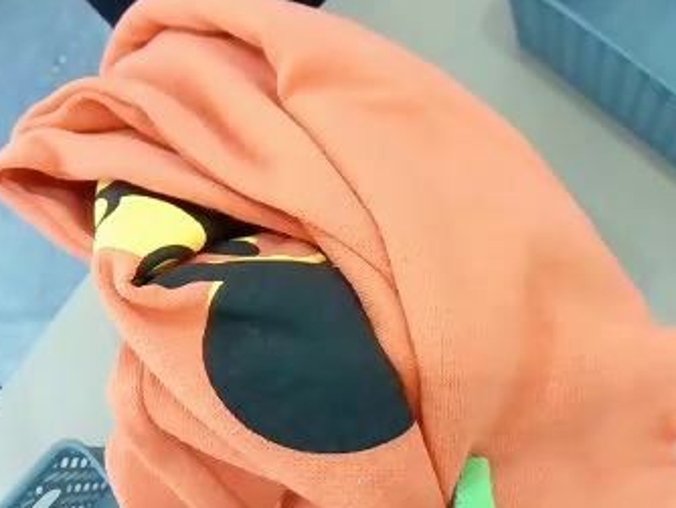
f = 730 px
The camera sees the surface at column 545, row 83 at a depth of 55.6 centimetres.
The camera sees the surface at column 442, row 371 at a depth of 12.2 centimetres.
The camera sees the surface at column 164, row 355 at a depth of 12.3 centimetres.
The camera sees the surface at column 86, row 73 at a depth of 173.5 centimetres.
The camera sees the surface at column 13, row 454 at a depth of 62.2 centimetres.
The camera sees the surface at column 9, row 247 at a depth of 170.9 centimetres.
